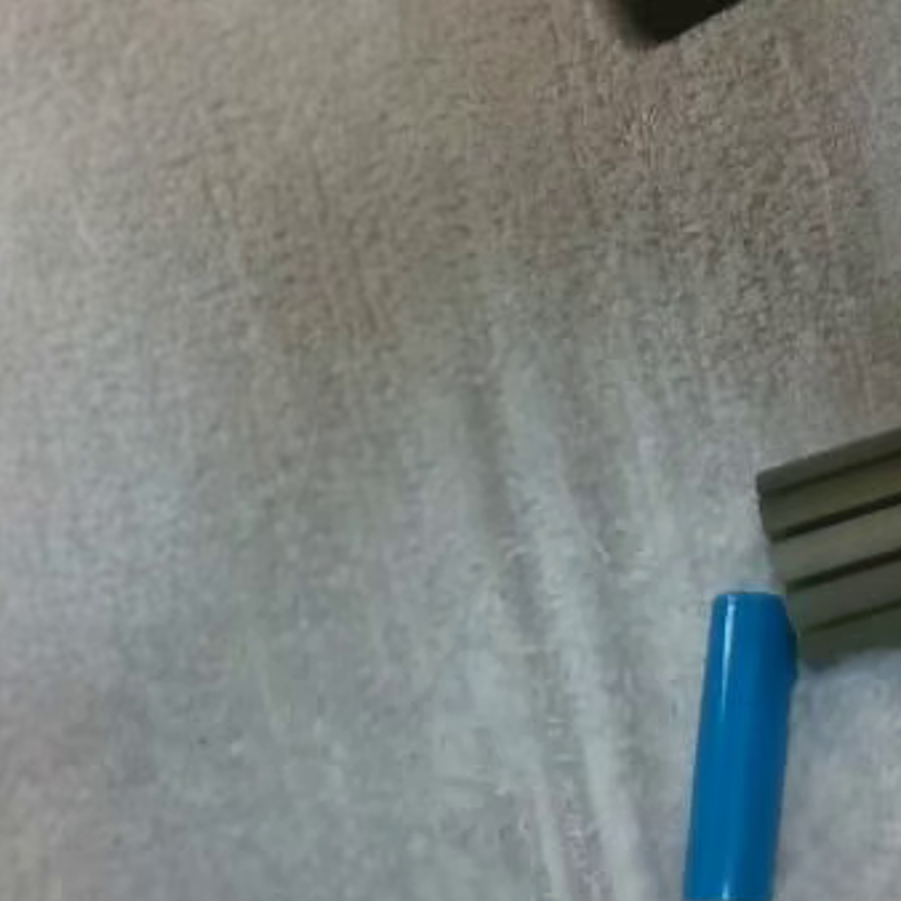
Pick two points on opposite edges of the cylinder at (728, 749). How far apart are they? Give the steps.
Physical size ≈ 1.8 cm
Edges: (696, 746), (784, 755)
Apparent size = √((784 - 696)² + (755 - 746)²) = 88 px
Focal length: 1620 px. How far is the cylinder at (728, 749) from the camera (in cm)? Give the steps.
Distance = focal length × physical size / apparent size = 1620 × 1.8 / 88 = 33.1 cm
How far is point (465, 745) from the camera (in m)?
0.362
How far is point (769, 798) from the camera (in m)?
0.327
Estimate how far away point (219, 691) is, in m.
0.385
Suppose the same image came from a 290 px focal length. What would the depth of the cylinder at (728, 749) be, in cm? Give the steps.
Distance = focal length × physical size / apparent size = 290 × 1.8 / 88 = 5.9 cm
